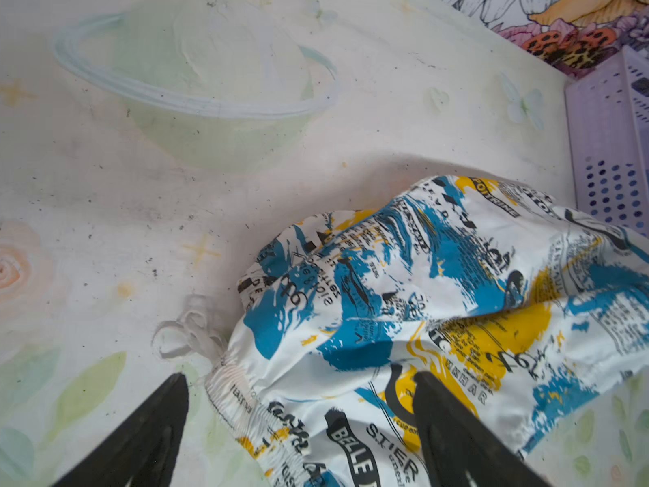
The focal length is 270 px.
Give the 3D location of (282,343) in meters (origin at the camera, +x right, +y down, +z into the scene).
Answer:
(-0.029, 0.061, 0.179)

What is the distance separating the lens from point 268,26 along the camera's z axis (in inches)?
11.82

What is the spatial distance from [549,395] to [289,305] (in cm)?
22.3

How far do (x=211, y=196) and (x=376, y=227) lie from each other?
0.152 meters

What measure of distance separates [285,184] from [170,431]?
0.227 metres

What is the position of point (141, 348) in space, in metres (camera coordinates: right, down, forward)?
(-0.146, 0.077, 0.208)

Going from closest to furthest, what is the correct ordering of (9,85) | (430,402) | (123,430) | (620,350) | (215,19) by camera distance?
(123,430) < (430,402) < (9,85) < (620,350) < (215,19)

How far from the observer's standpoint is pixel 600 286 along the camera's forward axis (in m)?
0.280

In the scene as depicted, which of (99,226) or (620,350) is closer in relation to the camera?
(99,226)

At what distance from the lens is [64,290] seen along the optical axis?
19.2cm

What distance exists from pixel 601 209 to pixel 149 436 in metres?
0.616

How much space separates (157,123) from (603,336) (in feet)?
1.388

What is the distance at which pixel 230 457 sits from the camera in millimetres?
224

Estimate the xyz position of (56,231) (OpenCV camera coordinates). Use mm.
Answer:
(-208, -8, 195)

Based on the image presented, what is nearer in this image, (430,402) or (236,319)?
(430,402)

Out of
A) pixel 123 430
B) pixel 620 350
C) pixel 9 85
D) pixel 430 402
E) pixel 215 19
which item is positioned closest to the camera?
pixel 123 430

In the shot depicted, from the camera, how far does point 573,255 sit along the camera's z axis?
0.289m

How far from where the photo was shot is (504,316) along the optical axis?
0.826ft

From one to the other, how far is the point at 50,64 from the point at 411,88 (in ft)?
1.282

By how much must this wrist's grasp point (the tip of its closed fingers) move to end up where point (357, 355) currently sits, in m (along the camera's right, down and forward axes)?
(0.033, 0.031, 0.117)

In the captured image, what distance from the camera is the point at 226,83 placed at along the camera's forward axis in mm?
269

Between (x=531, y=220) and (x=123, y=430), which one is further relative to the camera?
(x=531, y=220)

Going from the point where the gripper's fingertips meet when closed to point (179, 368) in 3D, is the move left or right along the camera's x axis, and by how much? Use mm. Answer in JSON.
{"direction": "left", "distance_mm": 110}

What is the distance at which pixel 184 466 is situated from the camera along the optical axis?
0.210 m

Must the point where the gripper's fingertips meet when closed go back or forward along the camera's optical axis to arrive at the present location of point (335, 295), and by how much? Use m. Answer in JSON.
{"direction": "forward", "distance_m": 0.095}

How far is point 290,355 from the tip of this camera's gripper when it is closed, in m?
0.091

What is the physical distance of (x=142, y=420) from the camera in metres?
0.069
